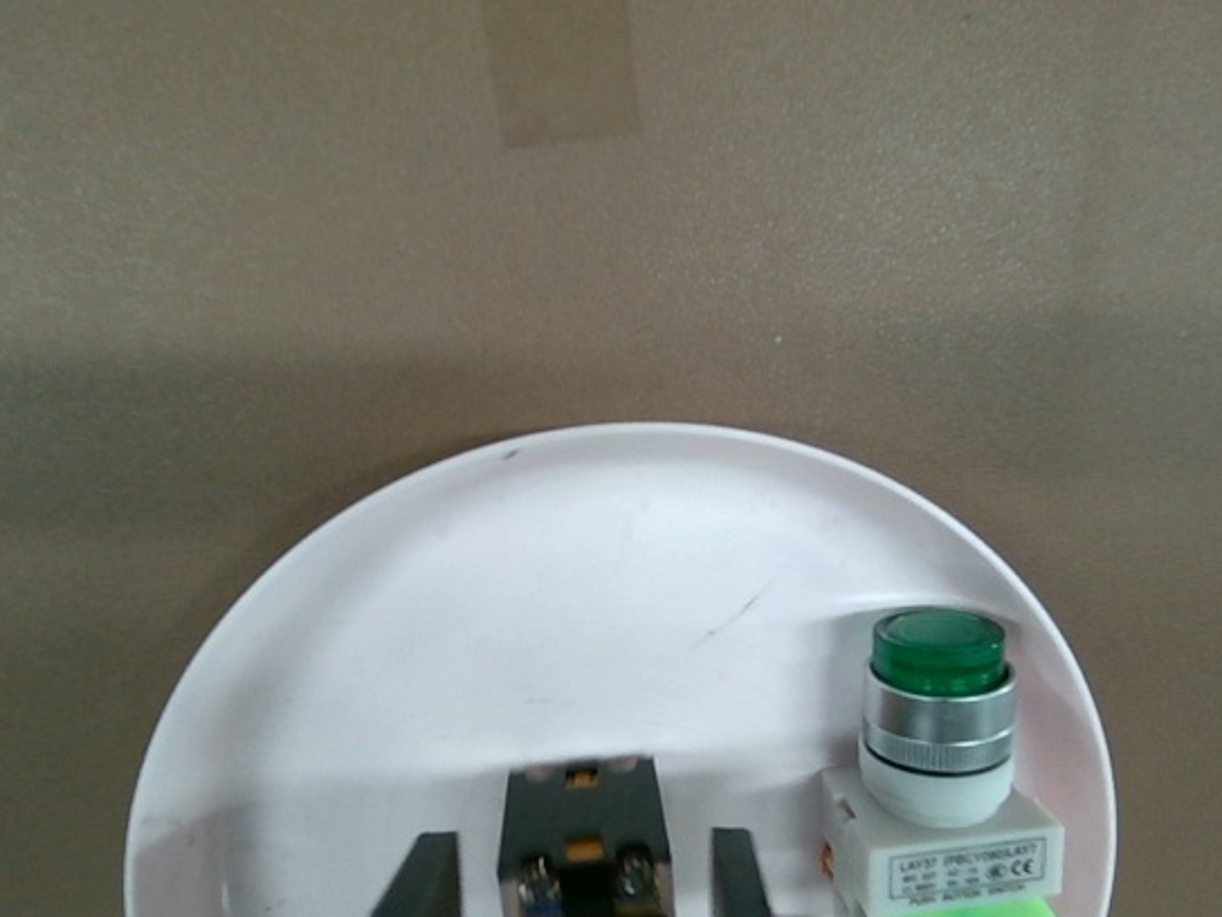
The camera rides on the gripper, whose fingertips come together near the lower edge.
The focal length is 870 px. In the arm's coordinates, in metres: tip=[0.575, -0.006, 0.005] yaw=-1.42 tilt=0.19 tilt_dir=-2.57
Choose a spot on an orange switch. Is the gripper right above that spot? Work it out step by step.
Orange switch: pixel (589, 900)
Spot straight below the gripper: (585, 878)
Offset right in the image ≈ 0.000 m
Offset up in the image ≈ 0.007 m (measured parallel to the ground, though from here the point appears below the landing spot)
Image right, in the arm's axes = (cos(yaw), sin(yaw)) = (cos(-1.42), sin(-1.42)) = (0.150, -0.989)
Image up, in the arm's axes = (-sin(yaw), cos(yaw)) = (0.989, 0.150)
Move = offset right × image right + offset up × image up = 0.000 × (0.150, -0.989) + 0.007 × (0.989, 0.150) = (0.007, 0.001) m
New position = tip + move = (0.575, -0.006) + (0.007, 0.001) = (0.582, -0.005) m
Distance to move = √(0.007² + 0.001²) = 0.007 m
Lined up (within 0.02 m)? 0.007 < 0.02, so yes
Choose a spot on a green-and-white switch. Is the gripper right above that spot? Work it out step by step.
Green-and-white switch: pixel (940, 765)
Spot straight below the gripper: (585, 878)
Offset right in the image ≈ 0.062 m
Offset up in the image ≈ 0.026 m
Image right, in the arm's axes = (cos(yaw), sin(yaw)) = (cos(-1.42), sin(-1.42)) = (0.150, -0.989)
Image up, in the arm's axes = (-sin(yaw), cos(yaw)) = (0.989, 0.150)
Move = offset right × image right + offset up × image up = 0.062 × (0.150, -0.989) + 0.026 × (0.989, 0.150) = (0.035, -0.057) m
New position = tip + move = (0.575, -0.006) + (0.035, -0.057) = (0.610, -0.063) m
Distance to move = √(0.035² + (-0.057)²) = 0.067 m
Lined up (within 0.02 m)? 0.067 ≥ 0.02, so no
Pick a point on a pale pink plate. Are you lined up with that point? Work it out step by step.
Pale pink plate: pixel (589, 585)
Spot straight below the gripper: (585, 878)
Offset right in the image ≈ 0.002 m
Offset up in the image ≈ 0.054 m
Image right, in the arm's axes = (cos(yaw), sin(yaw)) = (cos(-1.42), sin(-1.42)) = (0.150, -0.989)
Image up, in the arm's axes = (-sin(yaw), cos(yaw)) = (0.989, 0.150)
Move = offset right × image right + offset up × image up = 0.002 × (0.150, -0.989) + 0.054 × (0.989, 0.150) = (0.054, 0.006) m
New position = tip + move = (0.575, -0.006) + (0.054, 0.006) = (0.629, 0.000) m
Distance to move = √(0.054² + 0.006²) = 0.054 m
Lined up (within 0.02 m)? 0.054 ≥ 0.02, so no
